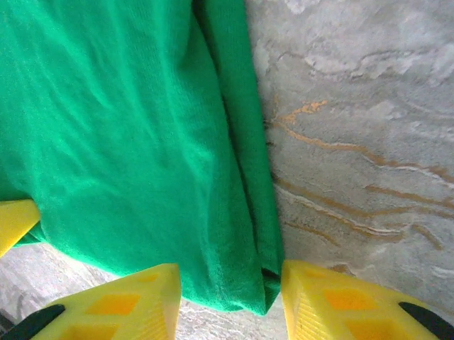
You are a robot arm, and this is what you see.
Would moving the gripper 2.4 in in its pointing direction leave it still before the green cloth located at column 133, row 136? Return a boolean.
False
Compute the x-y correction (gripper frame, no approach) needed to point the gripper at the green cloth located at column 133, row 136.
3.9 cm left / 3.6 cm up
